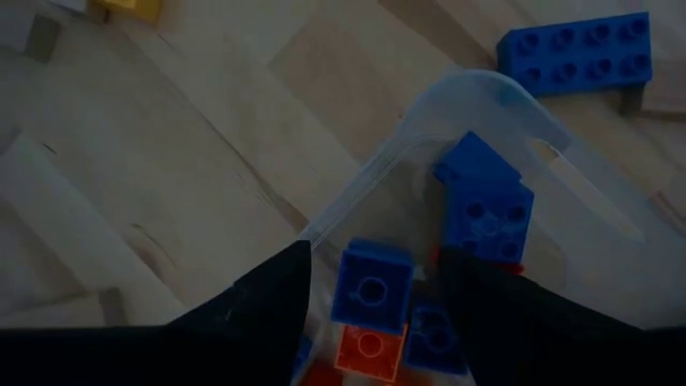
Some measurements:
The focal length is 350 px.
To slide the larger blue block seen at x=586, y=55 away from the centre of the photo, which side of it should I push, right or left?
A) right
B) left

B) left

Scanning the photo from the right edge inward, does the small blue block seen at x=377, y=266 show up earlier than the larger blue block seen at x=586, y=55?
A) yes
B) no

B) no

